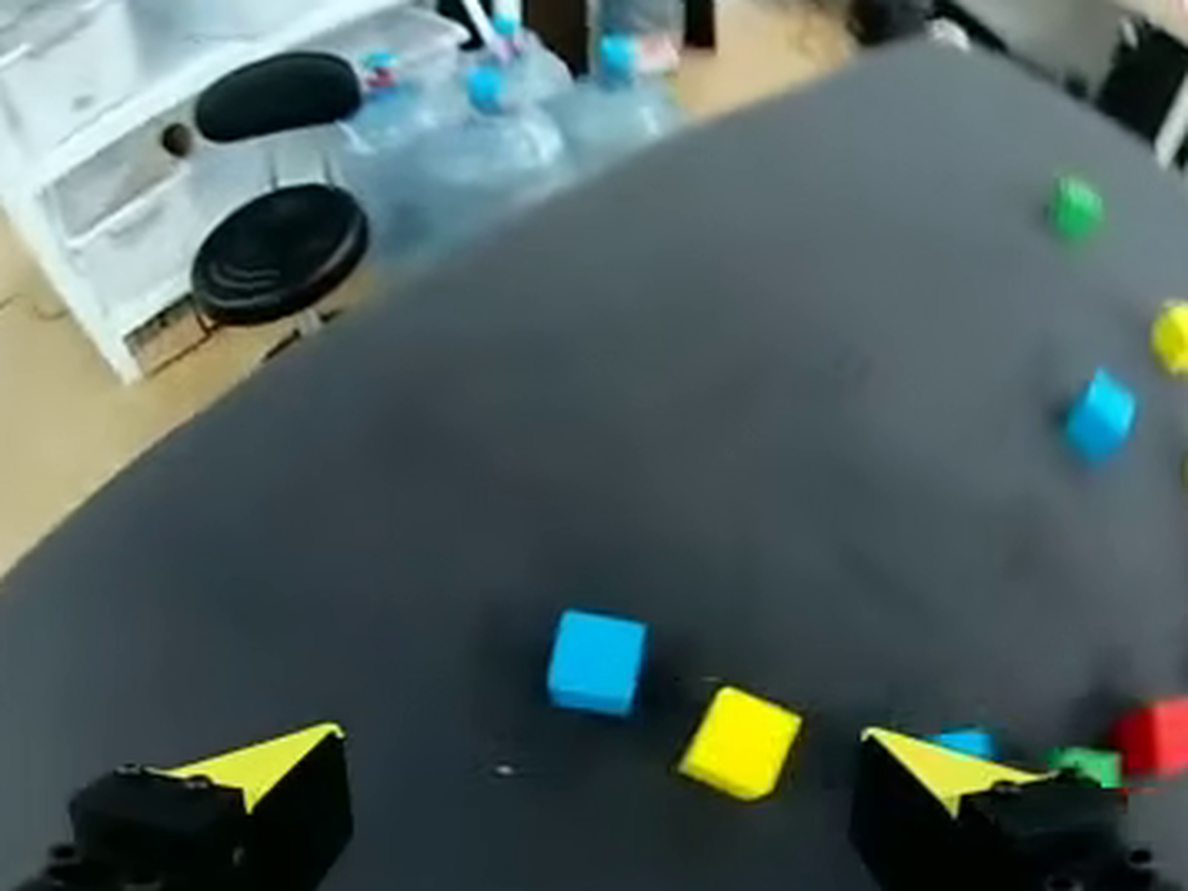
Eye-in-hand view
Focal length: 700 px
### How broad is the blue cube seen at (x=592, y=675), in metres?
0.032 m

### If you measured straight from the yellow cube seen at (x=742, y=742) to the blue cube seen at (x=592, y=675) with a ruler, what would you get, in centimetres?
5.7 cm

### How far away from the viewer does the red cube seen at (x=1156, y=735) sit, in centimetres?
21.4 cm

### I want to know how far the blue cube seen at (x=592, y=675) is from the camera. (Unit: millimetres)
239 mm

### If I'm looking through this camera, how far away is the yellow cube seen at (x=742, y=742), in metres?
0.227 m

